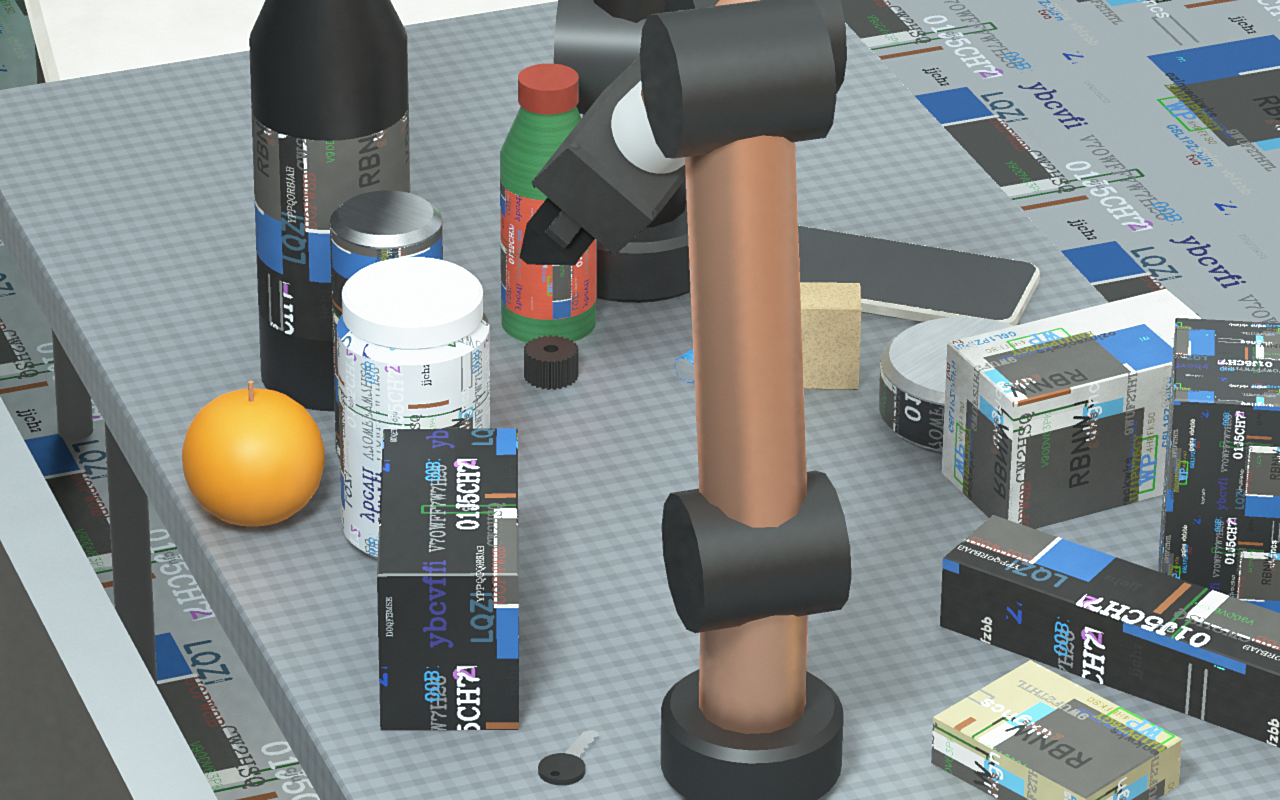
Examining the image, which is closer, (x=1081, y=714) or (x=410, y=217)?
(x=1081, y=714)

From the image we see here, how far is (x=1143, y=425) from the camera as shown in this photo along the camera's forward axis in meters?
2.396

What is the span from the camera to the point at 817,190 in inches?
105.91

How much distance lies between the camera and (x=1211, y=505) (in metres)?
2.274

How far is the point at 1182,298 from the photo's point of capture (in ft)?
13.727

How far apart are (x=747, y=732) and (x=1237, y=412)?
26.8 centimetres

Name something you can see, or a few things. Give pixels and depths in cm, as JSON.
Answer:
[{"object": "gear", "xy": [551, 362], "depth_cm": 250.0}]

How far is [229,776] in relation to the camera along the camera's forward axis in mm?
3575

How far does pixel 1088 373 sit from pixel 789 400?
29.5cm

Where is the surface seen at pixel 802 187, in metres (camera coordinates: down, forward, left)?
(-0.113, 2.693, -0.087)

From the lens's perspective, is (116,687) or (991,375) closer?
(116,687)

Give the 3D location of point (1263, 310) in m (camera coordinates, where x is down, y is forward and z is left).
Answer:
(-0.074, 4.168, -0.515)

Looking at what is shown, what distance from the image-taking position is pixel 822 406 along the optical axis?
249.4 centimetres

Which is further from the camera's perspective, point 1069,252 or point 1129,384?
point 1069,252

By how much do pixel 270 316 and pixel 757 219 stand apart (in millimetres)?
453

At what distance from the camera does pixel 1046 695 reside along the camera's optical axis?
2.227 meters

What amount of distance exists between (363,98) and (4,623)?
101.6 centimetres

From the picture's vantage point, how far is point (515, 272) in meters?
2.530
